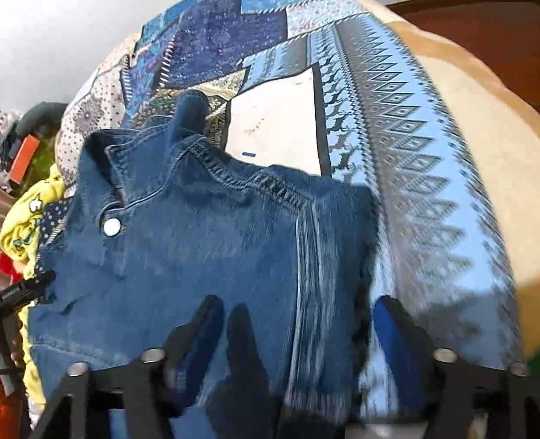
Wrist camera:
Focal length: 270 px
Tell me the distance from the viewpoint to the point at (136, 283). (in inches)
7.7 inches from the camera.

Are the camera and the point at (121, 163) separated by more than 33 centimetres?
no

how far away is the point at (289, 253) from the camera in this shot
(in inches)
The depth is 5.4 inches.

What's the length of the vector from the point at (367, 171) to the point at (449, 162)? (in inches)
1.8 inches or so.

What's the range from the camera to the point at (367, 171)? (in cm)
About 14.4 centimetres.

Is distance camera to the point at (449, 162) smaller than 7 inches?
yes

